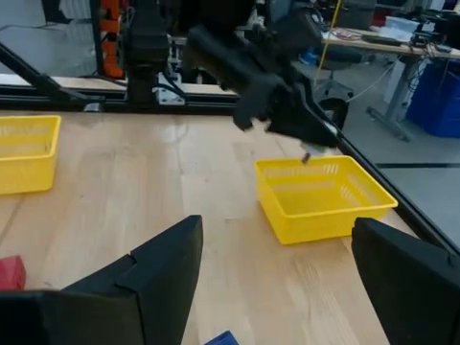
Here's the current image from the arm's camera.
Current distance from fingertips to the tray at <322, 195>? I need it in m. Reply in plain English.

I'd put it at 0.358 meters.

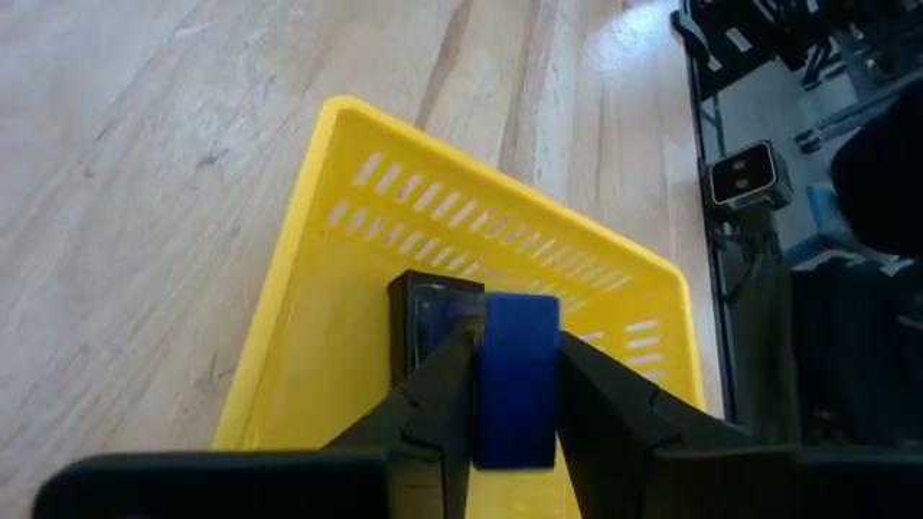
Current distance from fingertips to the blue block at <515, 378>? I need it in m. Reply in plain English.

I'd put it at 0.018 meters.

